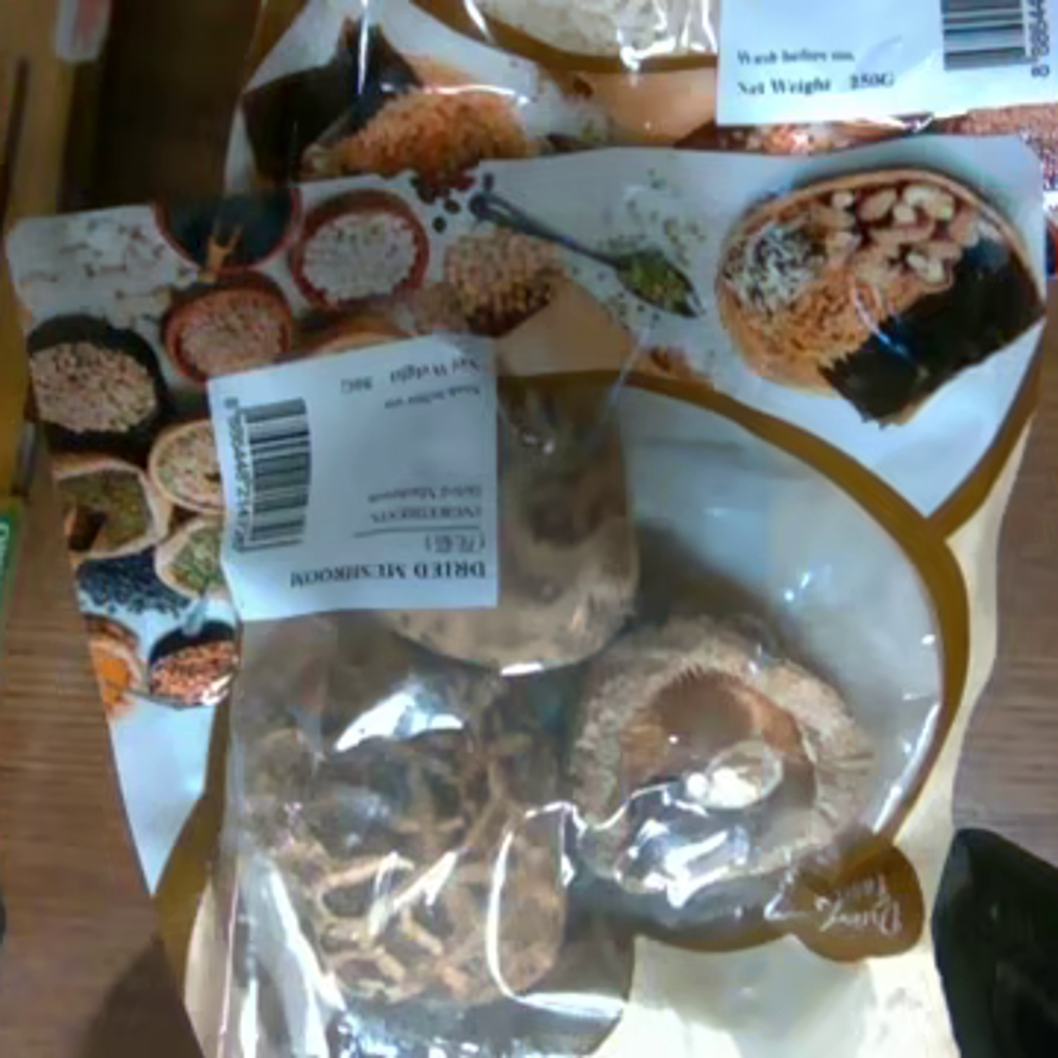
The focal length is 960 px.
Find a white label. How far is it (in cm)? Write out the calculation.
Pixel: (357, 430)
Edge pixels: (350, 354), (364, 607)
Size in pixels = √((364 − 350)² + (607 − 354)²) = 253 px
Real size ≈ 3.8 cm
Distance = focal length × real size / size in pixels = 960 × 3.8 / 253 = 14.4 cm
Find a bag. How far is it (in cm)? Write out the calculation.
Pixel: (548, 424)
Edge pixels: (91, 631), (992, 592)
Size in pixels = √((992 − 91)² + (631 − 592)²) = 902 px
Real size ≈ 14.1 cm
Distance = focal length × real size / size in pixels = 960 × 14.1 / 902 = 15.0 cm
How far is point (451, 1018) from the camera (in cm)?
14.3
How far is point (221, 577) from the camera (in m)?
0.152
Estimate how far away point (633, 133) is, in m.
0.143
